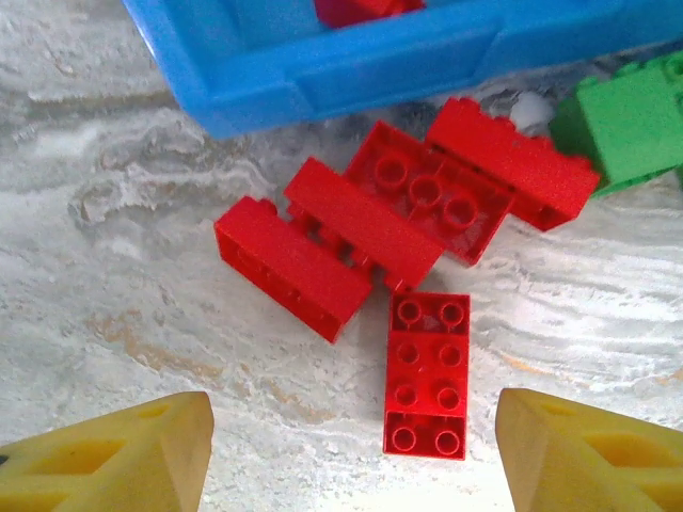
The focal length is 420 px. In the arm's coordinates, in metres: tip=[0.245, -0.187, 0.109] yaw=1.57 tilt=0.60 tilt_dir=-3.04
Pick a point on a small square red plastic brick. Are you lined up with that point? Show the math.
Small square red plastic brick: pixel (333, 15)
Going straight down, the gripper lands at: (367, 368)
Gap right in the image ~ -0.013 m
Gap up in the image ~ 0.157 m
Image right, in the arm's axes = (cos(yaw), sin(yaw)) = (cos(1.57), sin(1.57)) = (0.001, 1.000)
Image up, in the arm's axes = (-sin(yaw), cos(yaw)) = (-1.000, 0.001)
Move = gap right * image right + gap up * image up = -0.013 * (0.001, 1.000) + 0.157 * (-1.000, 0.001) = (-0.157, -0.013) m
New position = tip + move = (0.245, -0.187) + (-0.157, -0.013) = (0.088, -0.200) m
Length of the move = sqrt((-0.157)**2 + (-0.013)**2) = 0.158 m
Lined up (within 0.02 m)? 0.158 >= 0.02, so no
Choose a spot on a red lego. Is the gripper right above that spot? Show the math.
Red lego: pixel (428, 360)
Going straight down, the gripper lands at: (367, 368)
Gap right in the image ~ 0.024 m
Gap up in the image ~ 0.006 m
Image right, in the arm's axes = (cos(yaw), sin(yaw)) = (cos(1.57), sin(1.57)) = (0.001, 1.000)
Image up, in the arm's axes = (-sin(yaw), cos(yaw)) = (-1.000, 0.001)
Move = gap right * image right + gap up * image up = 0.024 * (0.001, 1.000) + 0.006 * (-1.000, 0.001) = (-0.006, 0.024) m
New position = tip + move = (0.245, -0.187) + (-0.006, 0.024) = (0.239, -0.163) m
Length of the move = sqrt((-0.006)**2 + 0.024**2) = 0.025 m
Lined up (within 0.02 m)? 0.025 >= 0.02, so no
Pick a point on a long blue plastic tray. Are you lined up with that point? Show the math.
Long blue plastic tray: pixel (248, 64)
Going straight down, the gripper lands at: (367, 368)
Gap right in the image ~ -0.038 m
Gap up in the image ~ 0.109 m
Image right, in the arm's axes = (cos(yaw), sin(yaw)) = (cos(1.57), sin(1.57)) = (0.001, 1.000)
Image up, in the arm's axes = (-sin(yaw), cos(yaw)) = (-1.000, 0.001)
Move = gap right * image right + gap up * image up = -0.038 * (0.001, 1.000) + 0.109 * (-1.000, 0.001) = (-0.109, -0.038) m
New position = tip + move = (0.245, -0.187) + (-0.109, -0.038) = (0.136, -0.225) m
Length of the move = sqrt((-0.109)**2 + (-0.038)**2) = 0.115 m
Lined up (within 0.02 m)? 0.115 >= 0.02, so no
